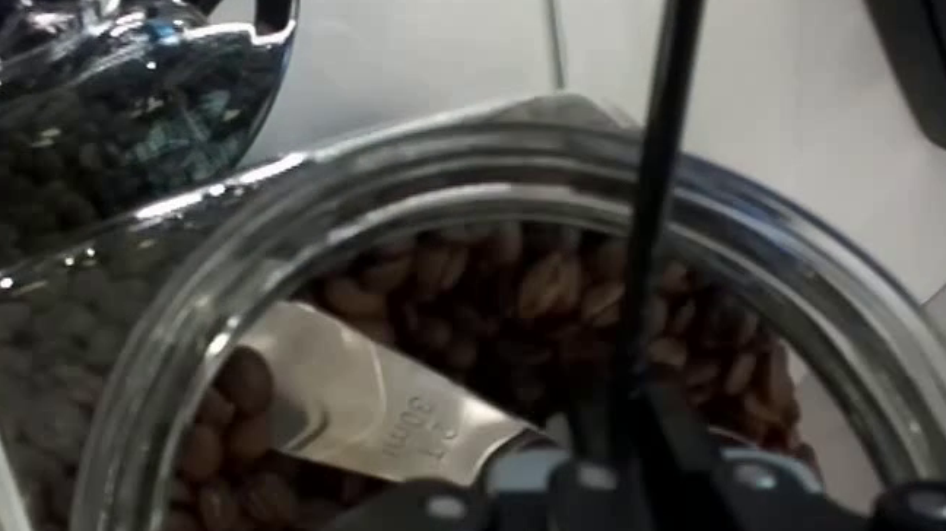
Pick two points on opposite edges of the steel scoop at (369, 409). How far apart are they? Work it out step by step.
Real size ≈ 2.0 cm
Endpoints: (338, 468), (400, 355)
Size in pixels = √((400 - 338)² + (468 - 355)²) = 129 px
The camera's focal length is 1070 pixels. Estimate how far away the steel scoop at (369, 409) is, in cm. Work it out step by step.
Depth = focal length × real size / size in pixels = 1070 × 2.0 / 129 = 16.6 cm
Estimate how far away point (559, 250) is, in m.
0.179
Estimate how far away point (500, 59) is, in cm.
27.5
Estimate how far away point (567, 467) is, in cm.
13.3
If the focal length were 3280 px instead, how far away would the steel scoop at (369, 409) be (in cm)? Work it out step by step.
Depth = focal length × real size / size in pixels = 3280 × 2.0 / 129 = 50.9 cm
